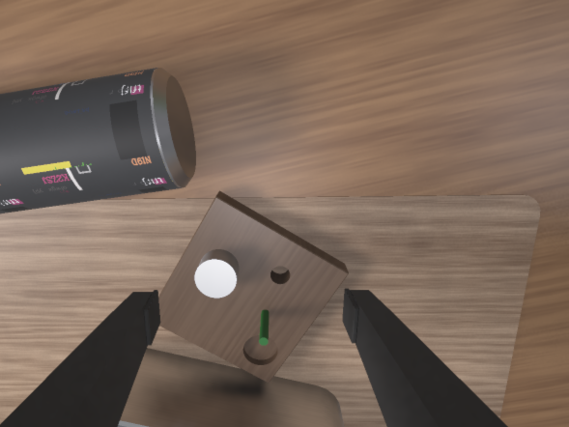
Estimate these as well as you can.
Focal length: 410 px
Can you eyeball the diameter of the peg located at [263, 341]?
0.004m
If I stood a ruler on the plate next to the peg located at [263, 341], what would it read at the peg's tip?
0.028m
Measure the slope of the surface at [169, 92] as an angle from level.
89 deg
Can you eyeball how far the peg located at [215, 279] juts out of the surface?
0.015m
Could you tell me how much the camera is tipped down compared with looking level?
75 deg
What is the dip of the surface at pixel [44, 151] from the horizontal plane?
1 deg
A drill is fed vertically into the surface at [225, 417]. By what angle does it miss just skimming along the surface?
0 deg
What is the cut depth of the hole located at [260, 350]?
0.005m
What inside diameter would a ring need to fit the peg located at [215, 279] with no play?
0.021m
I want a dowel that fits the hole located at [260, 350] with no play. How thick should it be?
0.020m
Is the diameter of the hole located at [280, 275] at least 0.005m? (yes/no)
Yes
